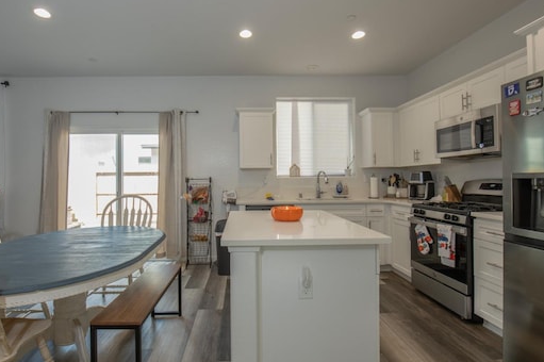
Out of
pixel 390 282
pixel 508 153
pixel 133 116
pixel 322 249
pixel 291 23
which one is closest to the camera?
pixel 322 249

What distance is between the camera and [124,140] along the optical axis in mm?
4087

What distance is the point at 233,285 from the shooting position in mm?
1426

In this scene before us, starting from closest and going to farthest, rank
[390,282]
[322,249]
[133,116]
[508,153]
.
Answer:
1. [322,249]
2. [508,153]
3. [390,282]
4. [133,116]

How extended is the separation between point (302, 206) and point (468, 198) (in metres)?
1.79

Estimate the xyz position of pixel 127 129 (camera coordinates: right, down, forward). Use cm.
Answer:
(-226, -80, 408)

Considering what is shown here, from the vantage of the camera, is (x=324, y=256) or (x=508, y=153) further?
(x=508, y=153)

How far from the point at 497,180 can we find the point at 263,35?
9.20 feet

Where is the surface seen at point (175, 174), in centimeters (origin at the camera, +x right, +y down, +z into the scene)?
(-147, -11, 403)

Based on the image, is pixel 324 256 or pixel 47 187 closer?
pixel 324 256

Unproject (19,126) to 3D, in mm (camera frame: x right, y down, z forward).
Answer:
(-3893, -845, 3880)

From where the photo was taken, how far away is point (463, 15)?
2.91 m

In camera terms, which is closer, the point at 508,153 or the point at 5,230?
the point at 508,153

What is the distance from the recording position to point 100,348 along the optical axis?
195cm

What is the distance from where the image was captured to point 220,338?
7.06ft

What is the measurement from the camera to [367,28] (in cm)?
302

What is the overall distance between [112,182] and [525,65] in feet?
15.9

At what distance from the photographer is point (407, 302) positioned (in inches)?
113

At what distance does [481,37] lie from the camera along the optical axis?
127 inches

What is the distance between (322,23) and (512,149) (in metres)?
1.98

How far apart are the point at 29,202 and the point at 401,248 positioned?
528 cm

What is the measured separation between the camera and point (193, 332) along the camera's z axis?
7.24ft

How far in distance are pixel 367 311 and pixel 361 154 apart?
129 inches
